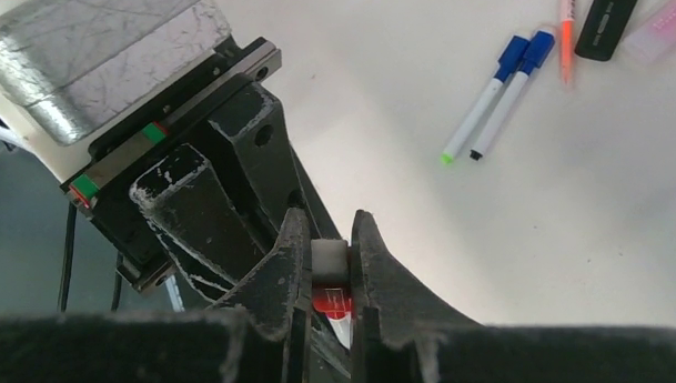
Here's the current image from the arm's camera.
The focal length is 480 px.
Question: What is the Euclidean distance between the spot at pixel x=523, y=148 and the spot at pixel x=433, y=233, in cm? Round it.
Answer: about 8 centimetres

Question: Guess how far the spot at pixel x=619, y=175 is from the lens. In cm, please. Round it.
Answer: about 28 centimetres

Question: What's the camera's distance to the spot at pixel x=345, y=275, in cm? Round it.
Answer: about 9 centimetres

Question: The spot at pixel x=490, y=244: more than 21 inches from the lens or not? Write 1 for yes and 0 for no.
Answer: 0

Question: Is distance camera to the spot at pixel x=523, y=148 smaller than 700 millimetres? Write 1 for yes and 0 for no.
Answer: 1

